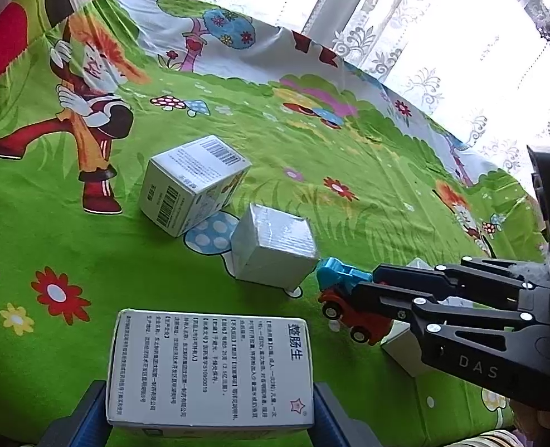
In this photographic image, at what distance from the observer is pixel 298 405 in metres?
0.099

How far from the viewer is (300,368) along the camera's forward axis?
0.108m

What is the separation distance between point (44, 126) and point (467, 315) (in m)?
0.294

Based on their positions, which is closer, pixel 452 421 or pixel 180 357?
pixel 180 357

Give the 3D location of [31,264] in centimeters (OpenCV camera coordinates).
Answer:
(-12.2, 1.6, 14.2)

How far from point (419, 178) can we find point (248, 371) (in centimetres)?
52.4

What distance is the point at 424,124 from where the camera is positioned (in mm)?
699

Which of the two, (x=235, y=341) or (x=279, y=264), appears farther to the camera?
(x=279, y=264)

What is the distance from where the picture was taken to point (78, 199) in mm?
203

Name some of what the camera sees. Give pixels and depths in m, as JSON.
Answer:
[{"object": "white medicine box", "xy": [212, 373], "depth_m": 0.098}, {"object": "truck", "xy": [351, 314], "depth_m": 0.215}]

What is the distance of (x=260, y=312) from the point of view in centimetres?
21.0

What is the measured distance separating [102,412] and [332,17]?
2.523 ft

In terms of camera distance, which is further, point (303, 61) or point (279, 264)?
point (303, 61)

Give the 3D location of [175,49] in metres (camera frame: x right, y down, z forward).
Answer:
(-0.126, -0.254, 0.433)

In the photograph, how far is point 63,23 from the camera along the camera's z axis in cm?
24.2

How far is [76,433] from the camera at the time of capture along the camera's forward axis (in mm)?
66

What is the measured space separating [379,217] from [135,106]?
10.92 inches

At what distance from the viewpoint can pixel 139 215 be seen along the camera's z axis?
0.218 m
